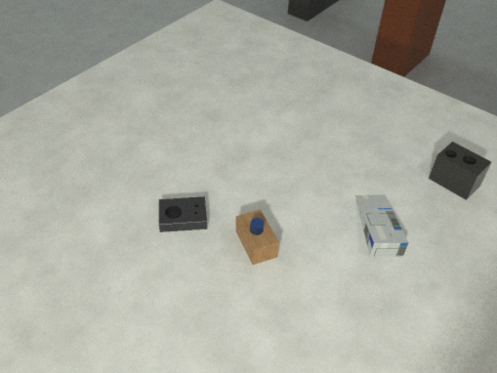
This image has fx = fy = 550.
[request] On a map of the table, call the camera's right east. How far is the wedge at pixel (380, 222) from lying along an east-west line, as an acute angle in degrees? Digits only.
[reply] 87
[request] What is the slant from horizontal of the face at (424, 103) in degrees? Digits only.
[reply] 0
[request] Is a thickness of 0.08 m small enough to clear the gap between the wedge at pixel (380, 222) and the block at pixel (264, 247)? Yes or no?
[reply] Yes.
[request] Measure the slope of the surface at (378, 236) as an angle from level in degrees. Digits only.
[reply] 14
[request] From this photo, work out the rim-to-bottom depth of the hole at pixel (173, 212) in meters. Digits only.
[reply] 0.01
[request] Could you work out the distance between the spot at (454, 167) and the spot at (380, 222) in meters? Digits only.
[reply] 0.16
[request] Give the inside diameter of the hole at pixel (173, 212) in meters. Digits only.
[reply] 0.03
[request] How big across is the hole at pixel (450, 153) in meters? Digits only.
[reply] 0.02
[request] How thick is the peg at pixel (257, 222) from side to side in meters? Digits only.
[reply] 0.02
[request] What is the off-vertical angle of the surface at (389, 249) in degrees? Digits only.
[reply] 0
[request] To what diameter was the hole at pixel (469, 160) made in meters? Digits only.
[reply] 0.02
